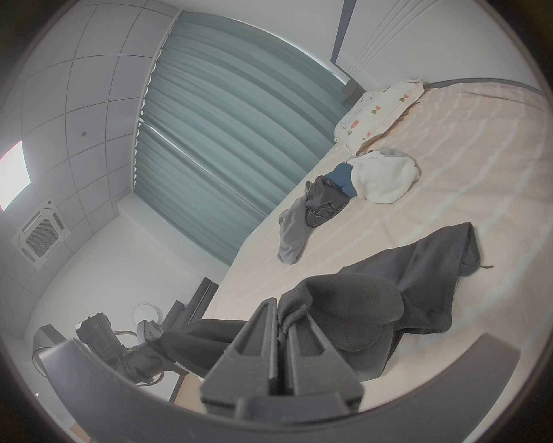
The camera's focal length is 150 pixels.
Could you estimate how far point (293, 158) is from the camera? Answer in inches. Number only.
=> 59.5
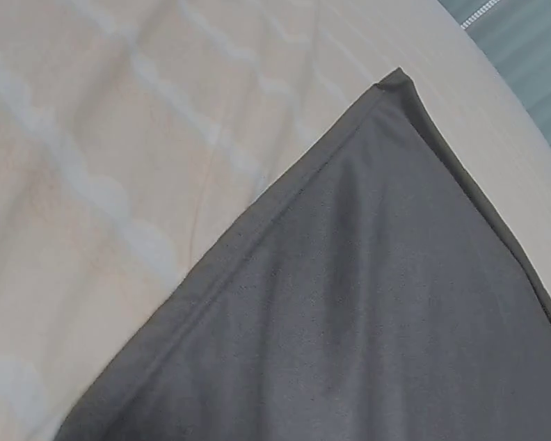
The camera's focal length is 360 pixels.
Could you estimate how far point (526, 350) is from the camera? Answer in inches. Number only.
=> 10.8
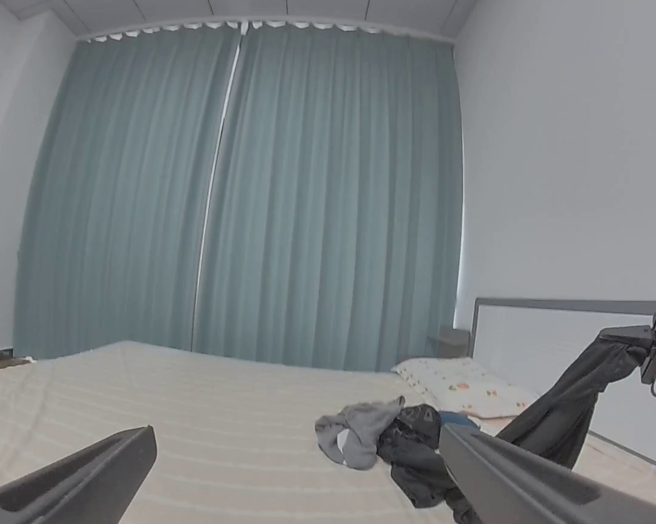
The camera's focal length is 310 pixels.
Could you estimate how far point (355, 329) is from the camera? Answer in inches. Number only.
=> 76.8
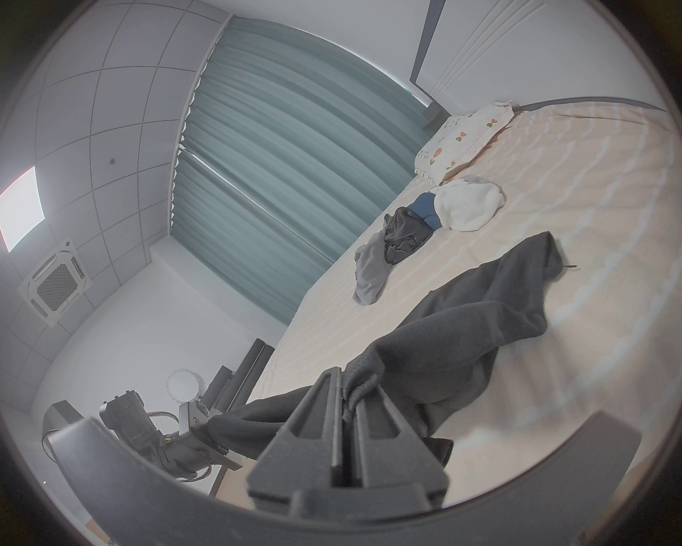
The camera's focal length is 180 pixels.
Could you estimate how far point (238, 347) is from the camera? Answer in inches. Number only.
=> 102.9
